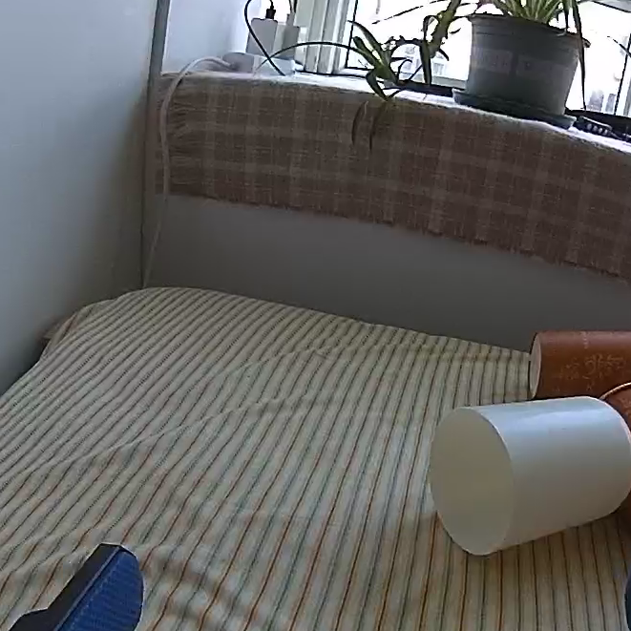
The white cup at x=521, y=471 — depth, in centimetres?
Roughly 25.5 centimetres.
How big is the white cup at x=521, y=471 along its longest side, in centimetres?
I'd say 11.0 centimetres.
